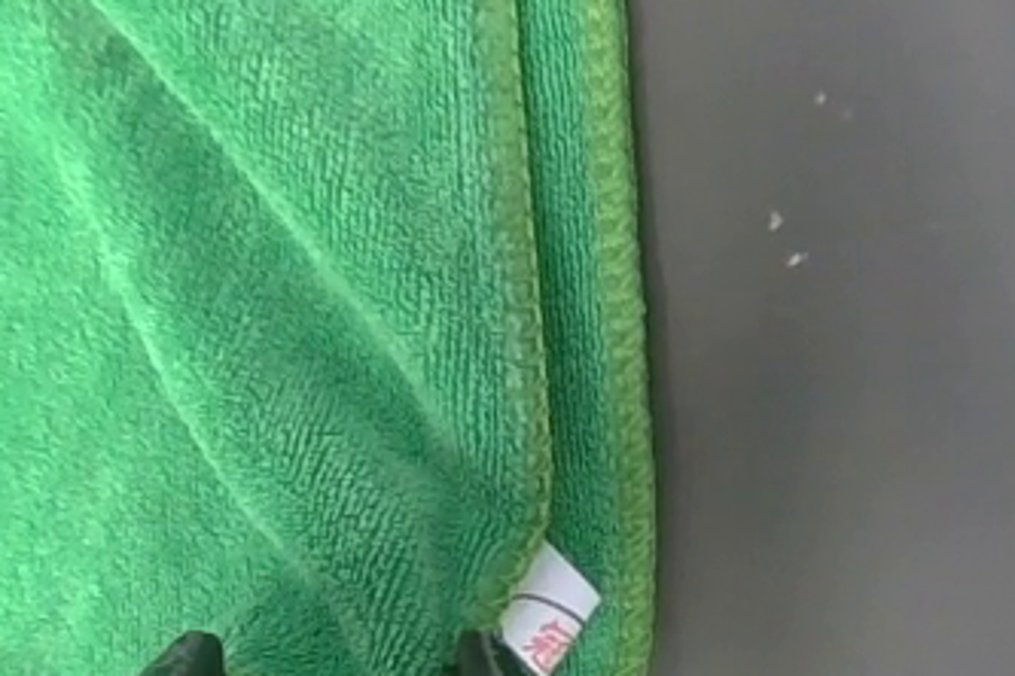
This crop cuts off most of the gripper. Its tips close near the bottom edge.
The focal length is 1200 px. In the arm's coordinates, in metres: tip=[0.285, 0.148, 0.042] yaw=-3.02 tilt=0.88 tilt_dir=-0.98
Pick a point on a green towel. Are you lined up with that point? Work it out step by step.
Green towel: pixel (13, 223)
Going straight down, the gripper lands at: (373, 640)
Error right in the image ≈ -0.074 m
Error up in the image ≈ 0.057 m
Image right, in the arm's axes = (cos(yaw), sin(yaw)) = (cos(-3.02), sin(-3.02)) = (-0.993, -0.121)
Image up, in the arm's axes = (-sin(yaw), cos(yaw)) = (0.121, -0.993)
Move = error right * image right + error up * image up = -0.074 * (-0.993, -0.121) + 0.057 * (0.121, -0.993) = (0.080, -0.048) m
New position = tip + move = (0.285, 0.148) + (0.080, -0.048) = (0.365, 0.100) m
Distance to move = sqrt(0.080^2 + (-0.048)^2) = 0.093 m
Lined up (within 0.02 m)? 0.093 >= 0.02, so no
